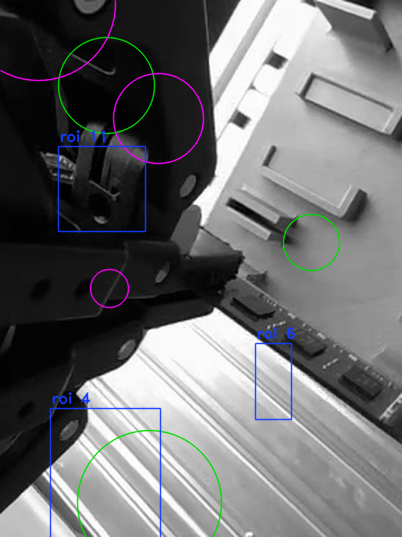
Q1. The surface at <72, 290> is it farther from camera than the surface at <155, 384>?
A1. no

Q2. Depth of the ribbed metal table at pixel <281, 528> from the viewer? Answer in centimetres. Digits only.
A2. 34

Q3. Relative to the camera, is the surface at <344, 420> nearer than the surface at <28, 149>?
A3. no

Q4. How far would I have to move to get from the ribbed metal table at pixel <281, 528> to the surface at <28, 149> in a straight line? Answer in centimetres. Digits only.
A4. 31

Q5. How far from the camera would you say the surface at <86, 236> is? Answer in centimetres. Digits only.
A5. 10

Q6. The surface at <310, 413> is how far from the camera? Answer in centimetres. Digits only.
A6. 33

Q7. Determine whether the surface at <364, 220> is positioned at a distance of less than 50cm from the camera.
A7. yes

